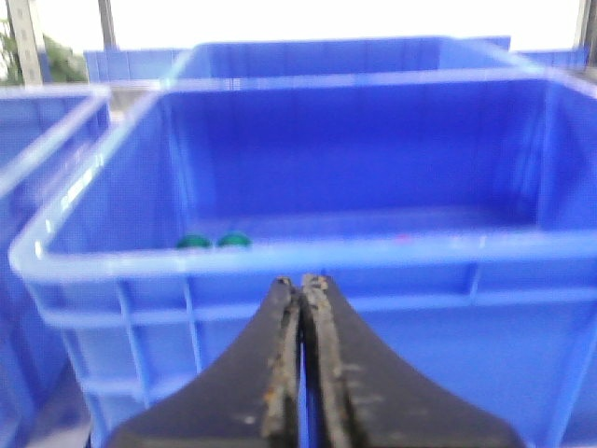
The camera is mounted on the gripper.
Q1. How far away from the viewer does pixel [62, 364] sit in cm?
A1. 33.5

Q2. Tell which is farther away: pixel [437, 327] or pixel [410, 100].
A2. pixel [410, 100]

Q3. How far does pixel [46, 224] lie from the point of view of this shot in cm?
A3. 23.3

Q4. Give the 3D distance separating pixel [437, 327] and pixel [46, 224]. Give it in cm.
A4. 20.4

Q5. Given 20 centimetres, is pixel [506, 77] nearer the camera than that? Reply YES or NO.
A5. NO

Q6. Checking: how far is pixel [191, 314] from my camera right now in cm?
A6. 21.5

Q7. Find the distance between pixel [129, 245] and the camera. Give it in cm.
A7. 33.7

